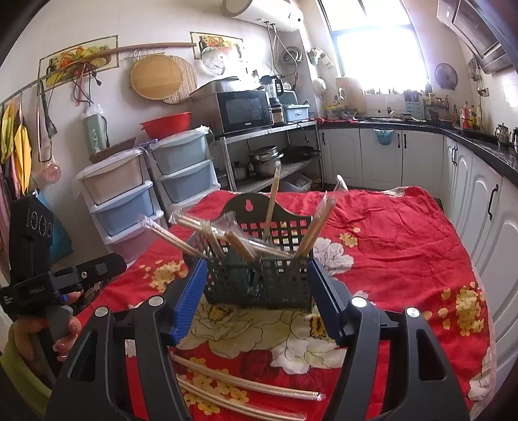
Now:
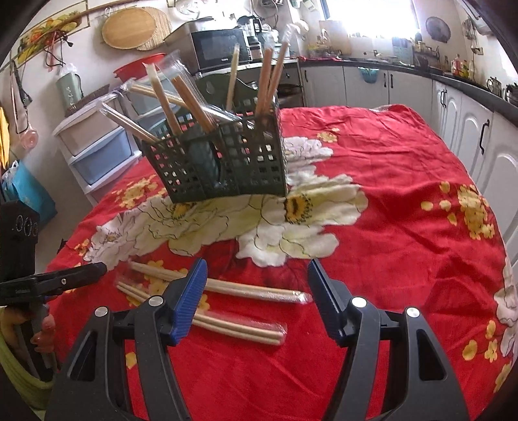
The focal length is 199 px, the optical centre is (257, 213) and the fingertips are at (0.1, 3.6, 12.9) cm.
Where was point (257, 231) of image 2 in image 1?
[287, 343]
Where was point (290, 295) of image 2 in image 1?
[310, 395]
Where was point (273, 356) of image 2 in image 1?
out of view
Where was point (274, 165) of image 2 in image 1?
[305, 290]
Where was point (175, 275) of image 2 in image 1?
[217, 373]
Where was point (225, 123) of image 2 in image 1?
[267, 259]
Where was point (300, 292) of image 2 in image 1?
[318, 393]
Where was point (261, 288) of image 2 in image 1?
[289, 389]
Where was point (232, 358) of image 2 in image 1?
out of view
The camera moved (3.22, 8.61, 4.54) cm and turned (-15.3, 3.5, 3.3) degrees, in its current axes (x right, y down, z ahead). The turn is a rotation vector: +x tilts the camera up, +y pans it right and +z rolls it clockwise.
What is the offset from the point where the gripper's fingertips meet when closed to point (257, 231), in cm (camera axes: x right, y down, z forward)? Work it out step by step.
Same point in image 1: (287, 343)
Lens distortion: too large to triangulate
Depth by eye ≈ 20.9 cm
Right of the camera = (x - centre x) * depth / focal length = (257 - 257) * 20.9 / 199 = 0.0 cm
Down from the camera = (y - centre y) * depth / focal length = (231 - 213) * 20.9 / 199 = 1.9 cm
Offset = (right, down, depth) - fingertips = (0.0, 1.9, 20.9) - (0.1, 3.6, 12.9) = (-0.1, -1.7, 8.0) cm
Between the fingers? no
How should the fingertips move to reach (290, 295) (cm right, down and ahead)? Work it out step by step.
Same point in image 1: (310, 395)
Lens distortion: too large to triangulate
Depth by eye ≈ 14.7 cm
Right of the camera ≈ 2.6 cm
Down from the camera ≈ 6.5 cm
Offset = (right, down, depth) - fingertips = (2.6, 6.5, 14.7) - (0.1, 3.6, 12.9) = (2.5, 2.9, 1.8) cm
Between the fingers? no
